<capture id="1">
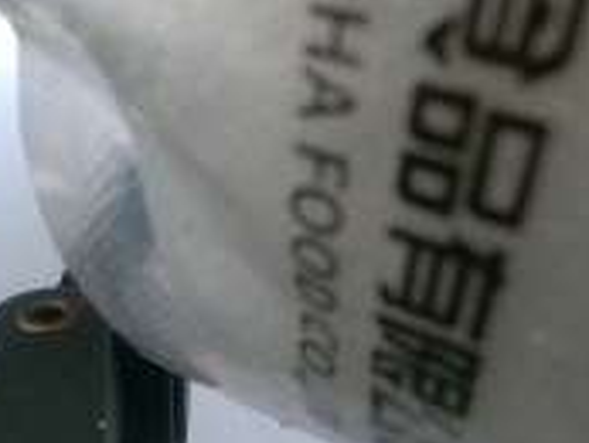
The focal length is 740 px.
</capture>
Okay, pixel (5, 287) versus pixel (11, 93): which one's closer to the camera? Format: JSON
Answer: {"estimate": "pixel (5, 287)"}
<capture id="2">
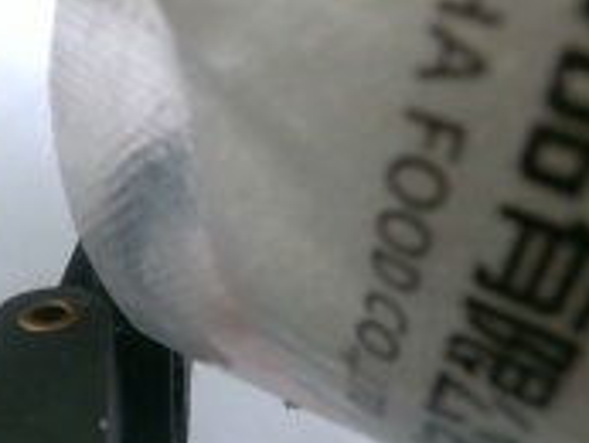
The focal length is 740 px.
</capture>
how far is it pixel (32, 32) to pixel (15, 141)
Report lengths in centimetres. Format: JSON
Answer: {"estimate_cm": 6.8}
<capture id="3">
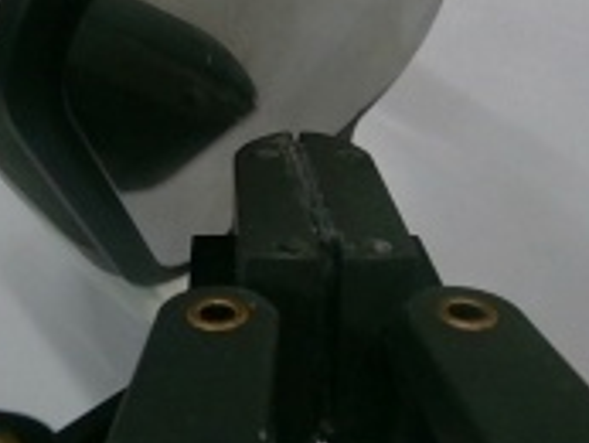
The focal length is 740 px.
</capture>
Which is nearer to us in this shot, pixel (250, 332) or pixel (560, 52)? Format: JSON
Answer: {"estimate": "pixel (250, 332)"}
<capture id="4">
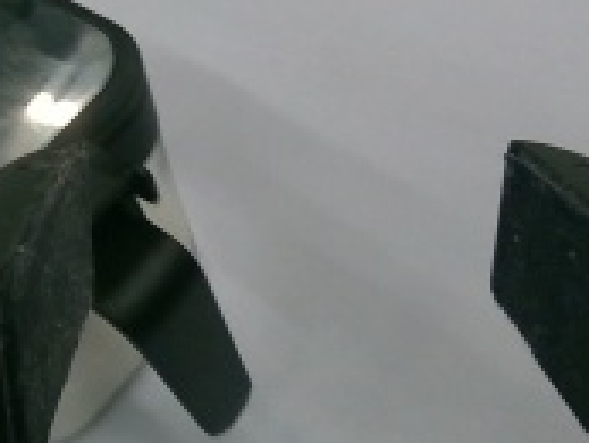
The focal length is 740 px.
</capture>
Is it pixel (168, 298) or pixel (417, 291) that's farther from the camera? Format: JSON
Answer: {"estimate": "pixel (417, 291)"}
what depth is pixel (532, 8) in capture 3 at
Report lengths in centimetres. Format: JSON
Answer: {"estimate_cm": 25.3}
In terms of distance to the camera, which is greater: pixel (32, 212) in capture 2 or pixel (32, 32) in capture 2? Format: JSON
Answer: {"estimate": "pixel (32, 32) in capture 2"}
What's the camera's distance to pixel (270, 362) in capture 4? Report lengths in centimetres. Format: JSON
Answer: {"estimate_cm": 19.7}
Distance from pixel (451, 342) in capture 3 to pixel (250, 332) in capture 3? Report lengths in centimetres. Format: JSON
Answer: {"estimate_cm": 1.9}
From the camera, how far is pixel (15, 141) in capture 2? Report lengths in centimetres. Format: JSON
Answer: {"estimate_cm": 28.0}
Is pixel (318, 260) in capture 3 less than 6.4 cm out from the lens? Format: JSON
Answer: {"estimate": false}
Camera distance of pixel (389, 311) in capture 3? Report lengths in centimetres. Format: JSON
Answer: {"estimate_cm": 8.2}
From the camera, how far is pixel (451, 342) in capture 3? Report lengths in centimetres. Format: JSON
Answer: {"estimate_cm": 7.1}
